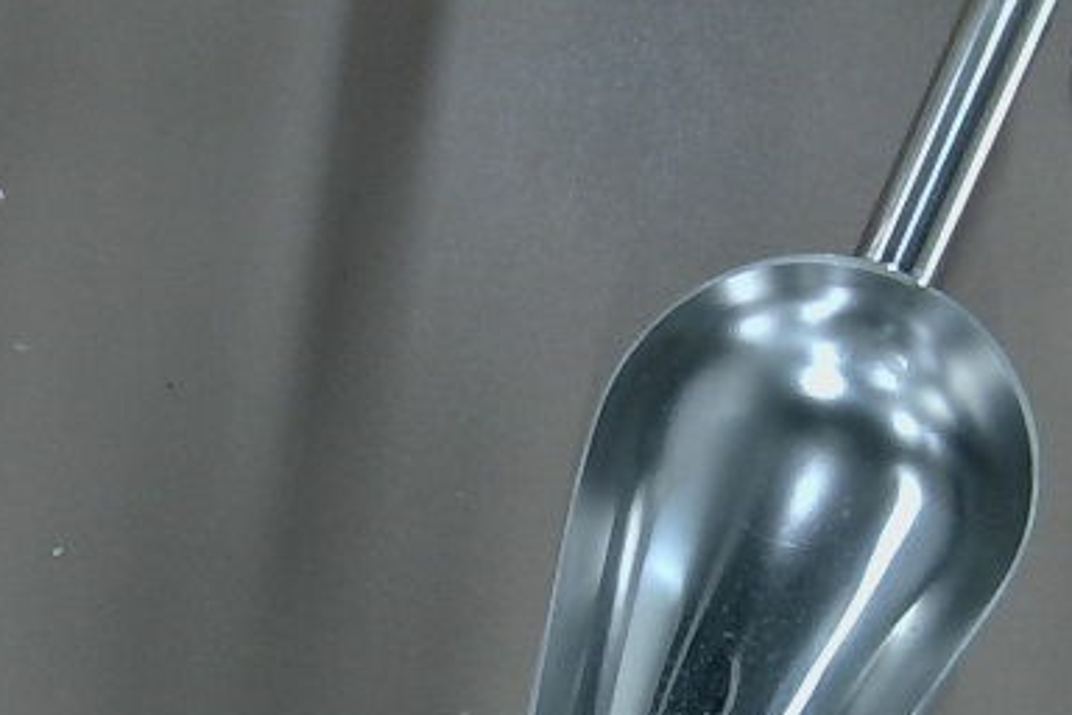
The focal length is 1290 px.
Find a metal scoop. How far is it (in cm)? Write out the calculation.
Location: (802, 512)
Endpoints: (699, 288), (1034, 455)
Apparent size = sqrt((1034 - 699)^2 + (455 - 288)^2) = 374 px
Actual size ≈ 8.0 cm
Distance from the camera = focal length * actual size / apparent size = 1290 * 8.0 / 374 = 27.6 cm
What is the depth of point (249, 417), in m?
0.324
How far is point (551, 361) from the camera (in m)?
0.324
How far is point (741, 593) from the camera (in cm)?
29.4
